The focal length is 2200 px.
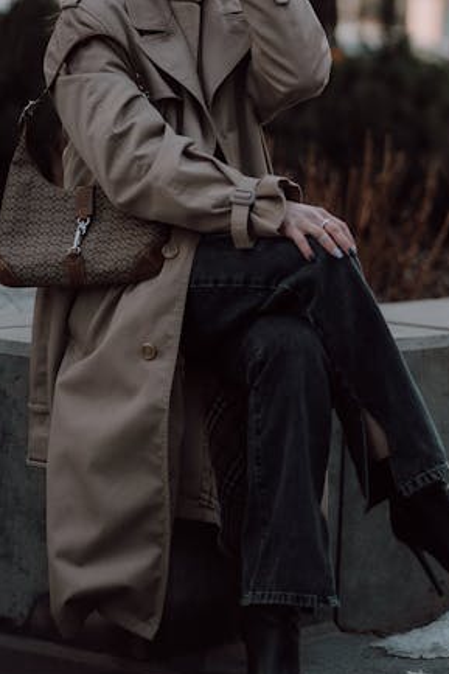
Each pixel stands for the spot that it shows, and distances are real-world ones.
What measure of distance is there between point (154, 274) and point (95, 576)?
0.62 metres

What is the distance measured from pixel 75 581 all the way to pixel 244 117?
1047mm

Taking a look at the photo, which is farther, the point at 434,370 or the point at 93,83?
the point at 434,370

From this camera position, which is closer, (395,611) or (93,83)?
(93,83)

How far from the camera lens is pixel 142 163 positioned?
4.30 m

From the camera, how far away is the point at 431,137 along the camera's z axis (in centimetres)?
1242

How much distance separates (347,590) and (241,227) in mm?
1241

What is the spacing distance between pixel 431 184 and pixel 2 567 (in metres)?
3.37

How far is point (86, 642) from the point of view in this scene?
4.81 metres

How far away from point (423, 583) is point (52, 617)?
1030 mm

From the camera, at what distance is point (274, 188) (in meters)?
4.27

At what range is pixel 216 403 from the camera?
4477 millimetres

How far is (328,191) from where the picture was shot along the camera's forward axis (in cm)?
785

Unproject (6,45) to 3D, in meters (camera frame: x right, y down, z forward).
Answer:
(-0.86, -1.15, 8.66)

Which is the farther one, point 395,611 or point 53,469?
point 395,611

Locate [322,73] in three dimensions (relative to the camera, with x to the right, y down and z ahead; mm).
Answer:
(207, -558, 4648)

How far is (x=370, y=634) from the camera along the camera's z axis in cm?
521

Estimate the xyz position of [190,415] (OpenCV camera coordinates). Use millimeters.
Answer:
(-69, 158, 4456)

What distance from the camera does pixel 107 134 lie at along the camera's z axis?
4.34 metres

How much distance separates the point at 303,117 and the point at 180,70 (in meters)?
6.99

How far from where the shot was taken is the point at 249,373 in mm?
4255
